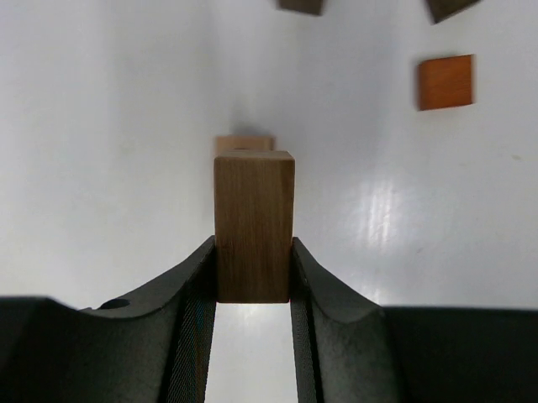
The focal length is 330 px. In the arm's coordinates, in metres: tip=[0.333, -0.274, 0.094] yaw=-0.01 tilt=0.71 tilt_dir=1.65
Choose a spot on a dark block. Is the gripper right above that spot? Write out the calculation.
Dark block: at (445, 12)
Going straight down, the gripper lands at: (254, 242)
Offset right in the picture ≈ 0.106 m
Offset up in the picture ≈ 0.124 m
Picture right, in the arm's axes = (cos(yaw), sin(yaw)) = (cos(-0.01), sin(-0.01)) = (1.000, -0.010)
Picture up, in the arm's axes = (-sin(yaw), cos(yaw)) = (0.010, 1.000)
Move = offset right × picture right + offset up × picture up = 0.106 × (1.000, -0.010) + 0.124 × (0.010, 1.000) = (0.107, 0.123) m
Target = tip + move = (0.333, -0.274) + (0.107, 0.123) = (0.440, -0.151) m
Length of the move = √(0.107² + 0.123²) = 0.163 m
Lined up (within 0.02 m)? 0.163 ≥ 0.02, so no
